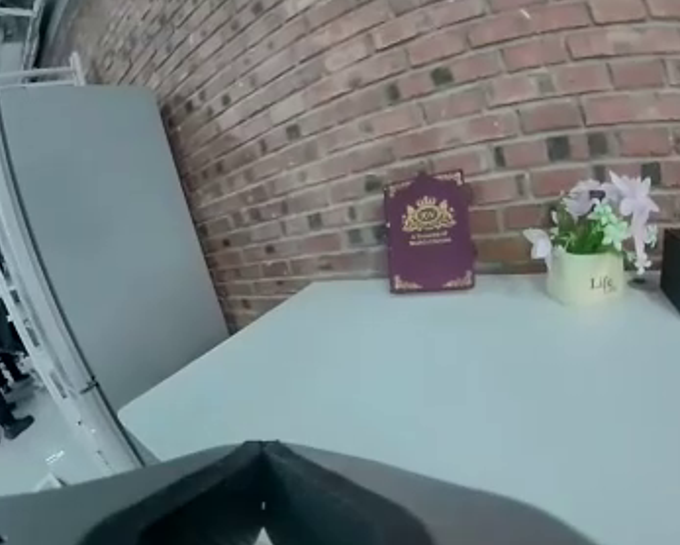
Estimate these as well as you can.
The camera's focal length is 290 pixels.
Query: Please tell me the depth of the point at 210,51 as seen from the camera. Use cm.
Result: about 71.2 centimetres
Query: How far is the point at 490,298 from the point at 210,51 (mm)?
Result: about 950 millimetres
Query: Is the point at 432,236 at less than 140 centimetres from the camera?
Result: yes
